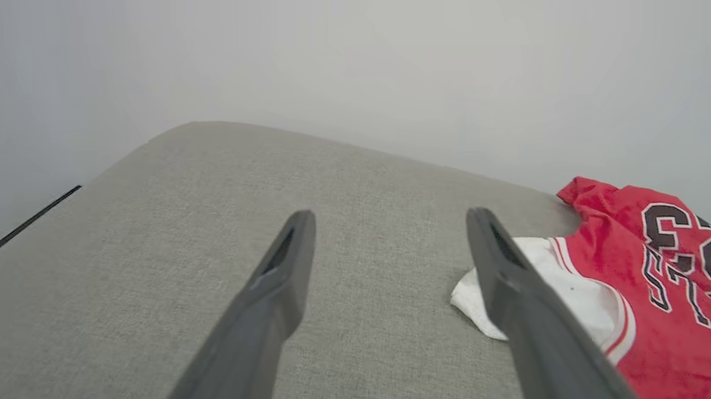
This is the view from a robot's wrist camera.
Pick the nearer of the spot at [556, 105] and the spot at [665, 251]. The spot at [665, 251]
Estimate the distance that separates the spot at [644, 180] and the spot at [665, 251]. Around 338 mm
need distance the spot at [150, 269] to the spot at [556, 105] Around 574 mm
